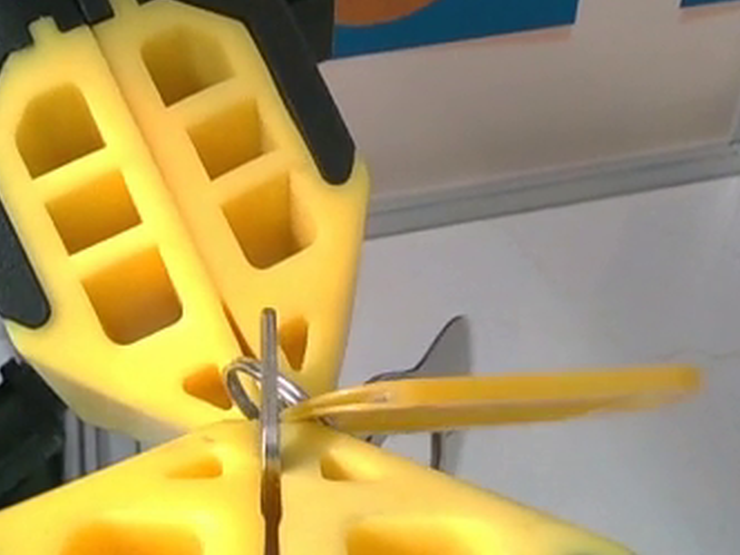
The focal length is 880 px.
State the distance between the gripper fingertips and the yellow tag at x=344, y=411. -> roughly 1.3 cm
